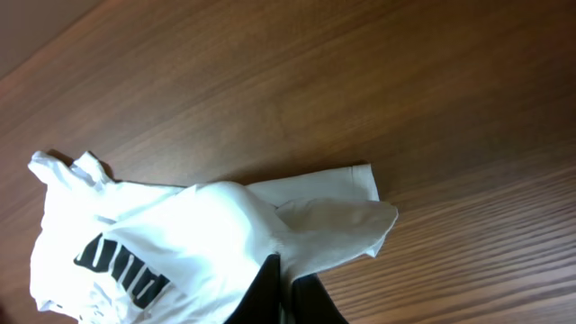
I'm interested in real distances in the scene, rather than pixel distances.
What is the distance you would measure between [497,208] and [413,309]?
167 mm

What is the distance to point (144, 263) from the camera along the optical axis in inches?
19.12

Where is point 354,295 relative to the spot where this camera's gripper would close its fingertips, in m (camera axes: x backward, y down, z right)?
(-0.308, 0.152, 0.095)

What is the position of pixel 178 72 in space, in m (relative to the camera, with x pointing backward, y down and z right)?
(-0.452, -0.137, -0.166)

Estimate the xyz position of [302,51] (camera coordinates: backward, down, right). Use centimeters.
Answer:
(-40.3, -15.1, 2.4)

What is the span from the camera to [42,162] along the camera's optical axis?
504mm

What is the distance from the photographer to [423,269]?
1.238 ft

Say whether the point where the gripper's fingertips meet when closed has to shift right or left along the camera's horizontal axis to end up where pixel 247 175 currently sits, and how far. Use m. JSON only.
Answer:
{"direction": "left", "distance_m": 0.055}

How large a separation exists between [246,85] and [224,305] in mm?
335

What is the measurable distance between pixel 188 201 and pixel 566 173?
1.573 ft

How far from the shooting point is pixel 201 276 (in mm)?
456

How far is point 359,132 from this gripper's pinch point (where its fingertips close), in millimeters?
319

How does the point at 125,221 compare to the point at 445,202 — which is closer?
the point at 445,202

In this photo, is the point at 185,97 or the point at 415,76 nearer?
the point at 415,76

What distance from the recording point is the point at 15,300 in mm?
570

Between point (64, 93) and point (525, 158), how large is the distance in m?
0.705

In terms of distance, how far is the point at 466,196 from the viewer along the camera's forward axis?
360mm

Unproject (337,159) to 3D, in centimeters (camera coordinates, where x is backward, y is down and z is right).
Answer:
(-39.9, -0.2, 7.0)

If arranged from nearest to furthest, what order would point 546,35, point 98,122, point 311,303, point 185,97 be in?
point 311,303, point 546,35, point 185,97, point 98,122

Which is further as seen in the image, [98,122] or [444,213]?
[98,122]

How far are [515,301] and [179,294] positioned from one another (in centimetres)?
46.9

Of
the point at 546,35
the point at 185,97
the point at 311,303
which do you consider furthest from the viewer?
the point at 185,97

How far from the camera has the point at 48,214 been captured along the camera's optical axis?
530 millimetres

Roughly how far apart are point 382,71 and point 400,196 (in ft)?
0.539

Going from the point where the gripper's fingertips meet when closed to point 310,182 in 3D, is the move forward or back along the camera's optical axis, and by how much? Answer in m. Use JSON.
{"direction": "forward", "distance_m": 0.312}

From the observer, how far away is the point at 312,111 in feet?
1.324

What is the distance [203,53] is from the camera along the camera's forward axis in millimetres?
440
